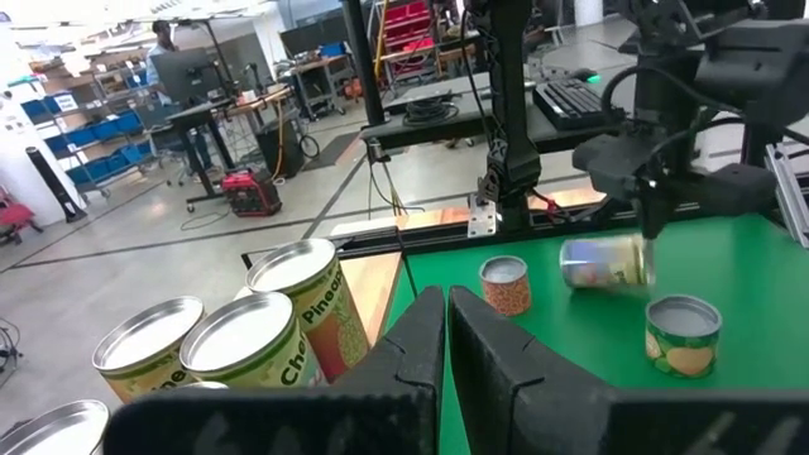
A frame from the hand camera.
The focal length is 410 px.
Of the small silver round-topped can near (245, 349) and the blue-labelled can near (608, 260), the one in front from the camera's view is the small silver round-topped can.
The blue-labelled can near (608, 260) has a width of 7 cm.
